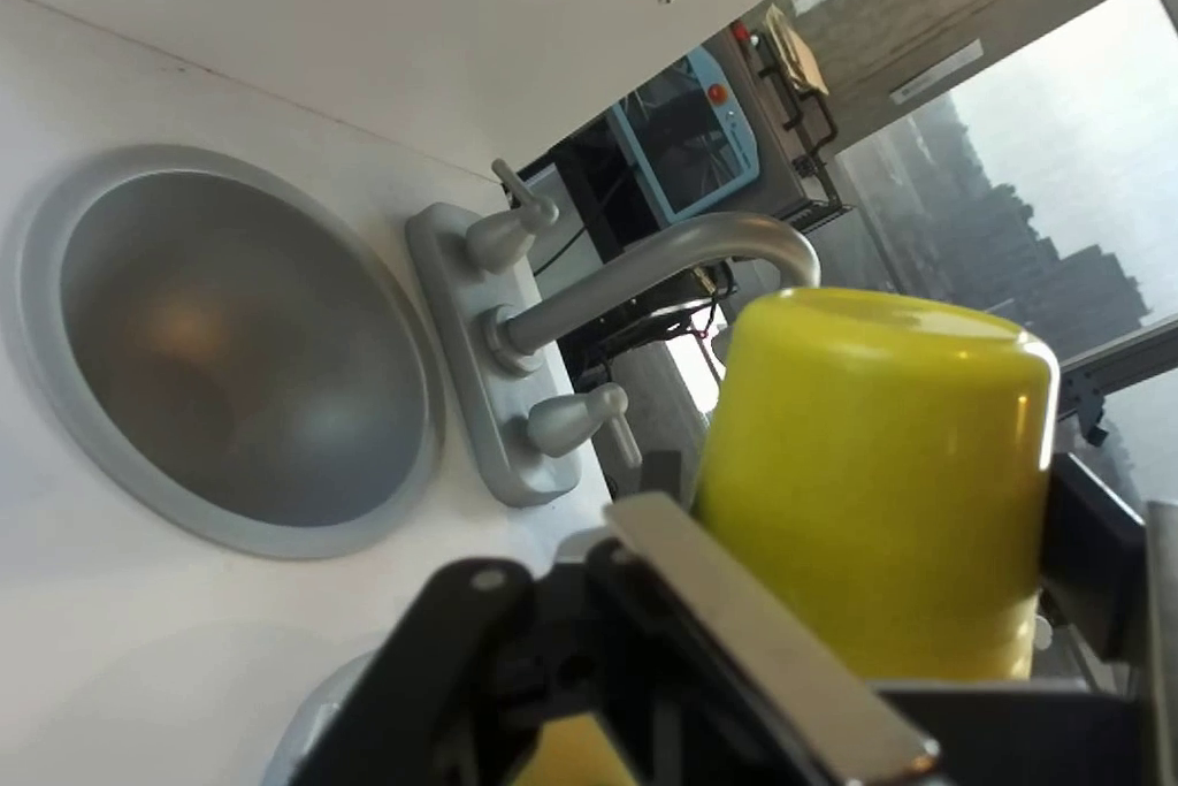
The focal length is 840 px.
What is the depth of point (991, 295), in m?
3.34
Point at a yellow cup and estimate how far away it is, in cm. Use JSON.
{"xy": [879, 474], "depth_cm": 12.0}
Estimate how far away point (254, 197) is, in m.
0.34
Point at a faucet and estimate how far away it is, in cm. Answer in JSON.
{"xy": [620, 280], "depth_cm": 38.4}
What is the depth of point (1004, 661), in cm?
13.2
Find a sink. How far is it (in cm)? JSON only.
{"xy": [238, 361], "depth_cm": 31.3}
